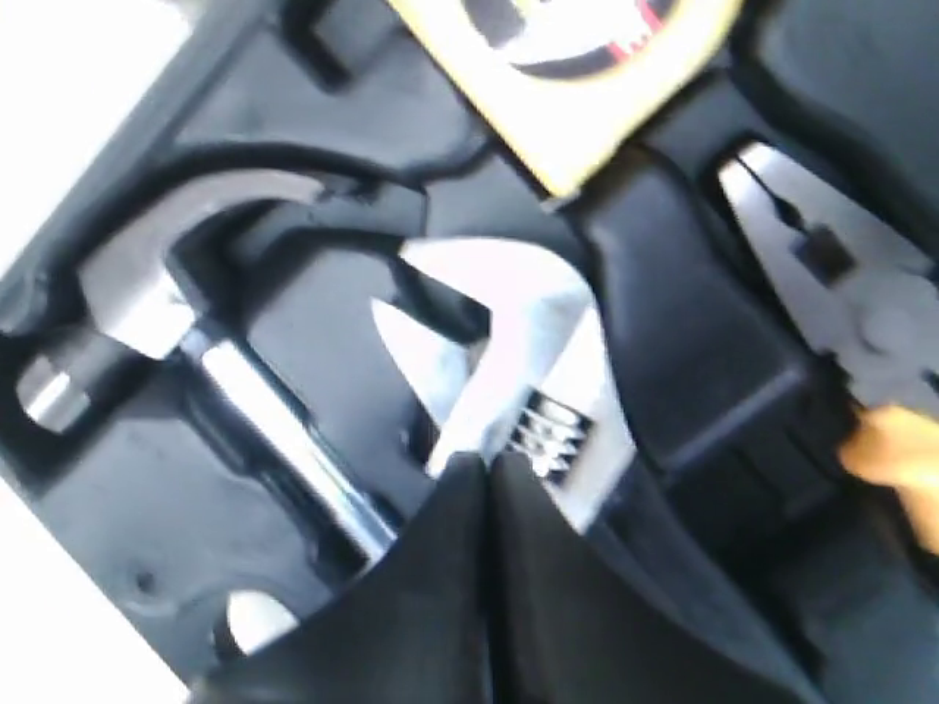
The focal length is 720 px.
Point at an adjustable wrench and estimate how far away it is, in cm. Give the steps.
Pixel: (536, 396)
Edge pixels: (425, 405), (608, 356)
Apparent size = sqrt((608 - 425)^2 + (405 - 356)^2) = 189 px
Physical size ≈ 3.9 cm
Depth = focal length * physical size / apparent size = 720 * 3.9 / 189 = 14.9 cm
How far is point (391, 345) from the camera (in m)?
0.150
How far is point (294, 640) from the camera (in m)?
0.063
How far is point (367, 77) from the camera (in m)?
0.136
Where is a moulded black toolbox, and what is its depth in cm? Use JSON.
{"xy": [320, 88], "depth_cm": 13.8}
